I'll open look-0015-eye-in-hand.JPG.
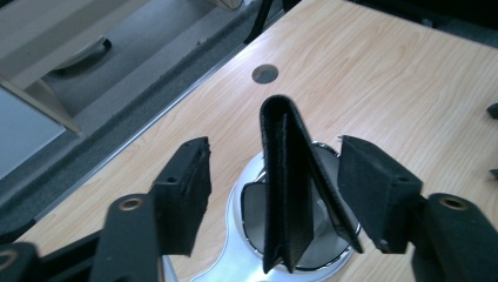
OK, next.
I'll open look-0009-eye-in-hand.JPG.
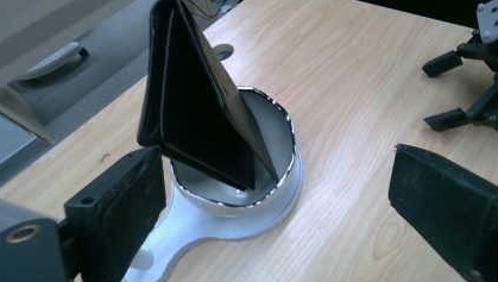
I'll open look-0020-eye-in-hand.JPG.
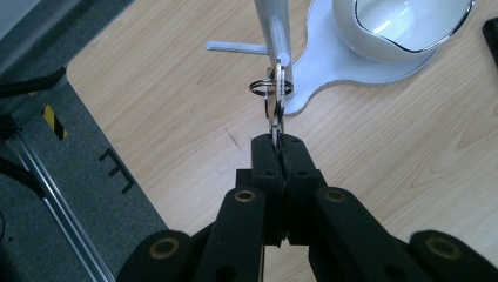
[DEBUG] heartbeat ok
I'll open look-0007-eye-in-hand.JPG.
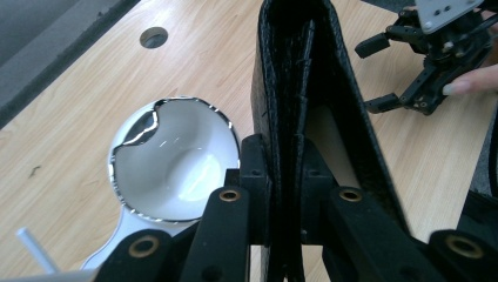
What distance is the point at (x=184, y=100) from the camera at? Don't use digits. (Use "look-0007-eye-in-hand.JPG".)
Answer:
ten inches
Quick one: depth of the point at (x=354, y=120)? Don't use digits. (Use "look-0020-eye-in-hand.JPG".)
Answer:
thirteen inches
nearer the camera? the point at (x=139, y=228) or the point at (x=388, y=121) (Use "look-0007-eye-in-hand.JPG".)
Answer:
the point at (x=139, y=228)
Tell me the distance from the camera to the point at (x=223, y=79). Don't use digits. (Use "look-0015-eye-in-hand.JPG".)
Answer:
nineteen inches
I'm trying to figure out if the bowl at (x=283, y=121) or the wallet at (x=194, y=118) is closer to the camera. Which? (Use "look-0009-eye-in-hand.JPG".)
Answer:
the wallet
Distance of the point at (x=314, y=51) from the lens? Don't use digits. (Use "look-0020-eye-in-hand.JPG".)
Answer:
thirteen inches
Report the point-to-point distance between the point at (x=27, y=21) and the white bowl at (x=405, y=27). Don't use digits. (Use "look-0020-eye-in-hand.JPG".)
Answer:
sixty-four inches
